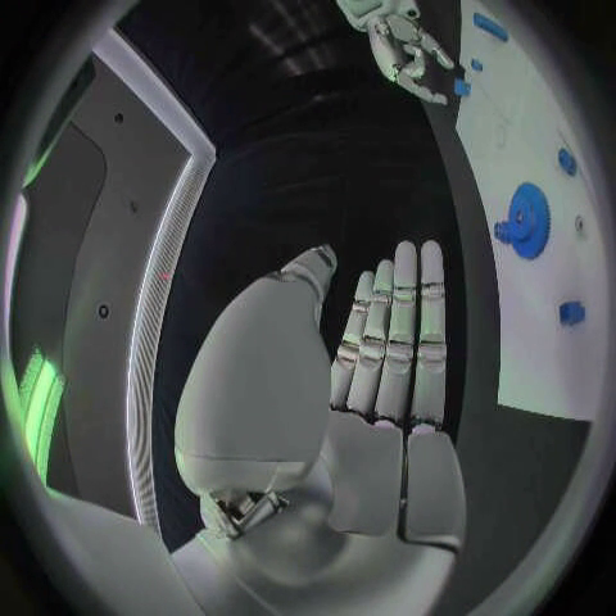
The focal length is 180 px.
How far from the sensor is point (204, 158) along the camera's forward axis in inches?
43.52

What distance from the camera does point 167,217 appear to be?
87.7cm

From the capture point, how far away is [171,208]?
2.944 ft

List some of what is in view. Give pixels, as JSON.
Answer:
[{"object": "board", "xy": [539, 295]}]
